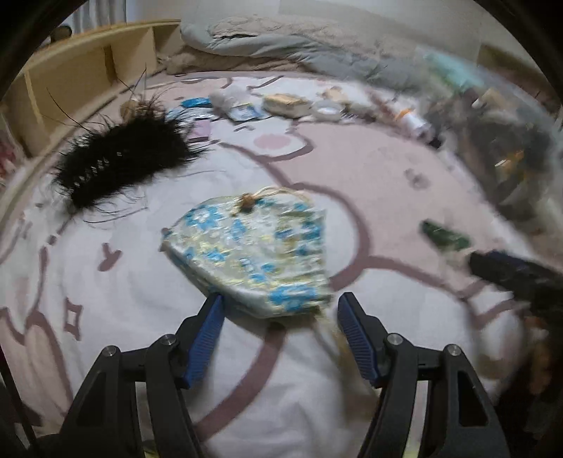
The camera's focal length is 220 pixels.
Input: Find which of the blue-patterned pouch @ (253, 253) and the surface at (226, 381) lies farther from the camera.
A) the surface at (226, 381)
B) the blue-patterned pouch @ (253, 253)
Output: B) the blue-patterned pouch @ (253, 253)
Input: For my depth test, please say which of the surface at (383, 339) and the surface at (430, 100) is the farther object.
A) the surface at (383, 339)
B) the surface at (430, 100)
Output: B) the surface at (430, 100)
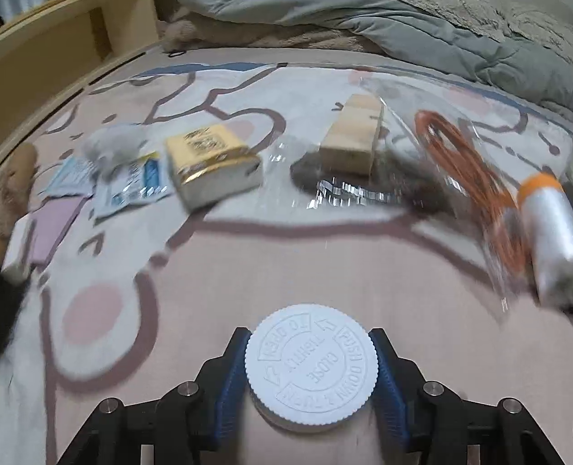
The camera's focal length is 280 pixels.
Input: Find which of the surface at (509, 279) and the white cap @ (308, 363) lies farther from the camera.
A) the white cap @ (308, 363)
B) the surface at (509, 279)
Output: B) the surface at (509, 279)
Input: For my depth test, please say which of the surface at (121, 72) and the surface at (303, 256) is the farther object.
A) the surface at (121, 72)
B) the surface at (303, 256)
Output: A) the surface at (121, 72)
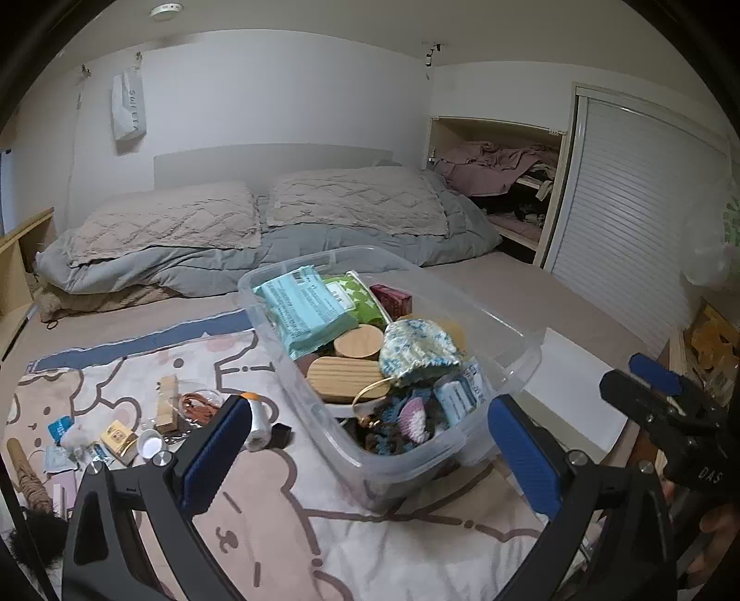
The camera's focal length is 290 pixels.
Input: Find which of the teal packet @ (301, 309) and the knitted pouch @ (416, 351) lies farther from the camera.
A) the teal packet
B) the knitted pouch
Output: A) the teal packet
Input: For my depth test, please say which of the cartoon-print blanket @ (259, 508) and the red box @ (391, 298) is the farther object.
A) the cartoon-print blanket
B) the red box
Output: B) the red box
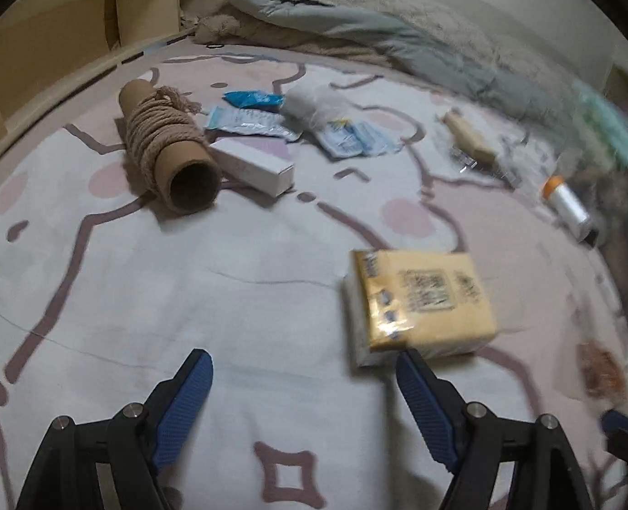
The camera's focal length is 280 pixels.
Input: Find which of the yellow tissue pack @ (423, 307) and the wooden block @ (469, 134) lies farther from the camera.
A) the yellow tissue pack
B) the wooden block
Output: B) the wooden block
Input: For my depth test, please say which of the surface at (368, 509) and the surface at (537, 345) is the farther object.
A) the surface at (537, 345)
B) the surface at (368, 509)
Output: A) the surface at (537, 345)
